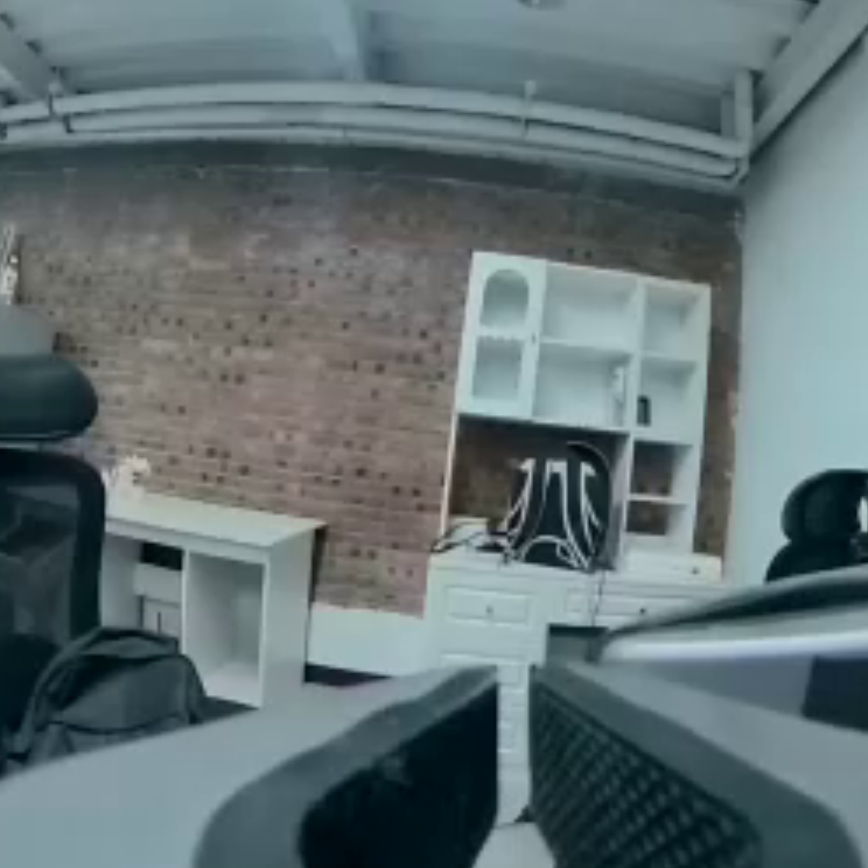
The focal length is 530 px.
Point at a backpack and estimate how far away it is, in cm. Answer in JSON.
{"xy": [561, 512], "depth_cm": 168.3}
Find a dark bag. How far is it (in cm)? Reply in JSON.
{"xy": [110, 687], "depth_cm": 60.4}
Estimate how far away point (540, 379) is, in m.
2.200
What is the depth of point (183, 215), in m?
2.257
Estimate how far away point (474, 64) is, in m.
2.180
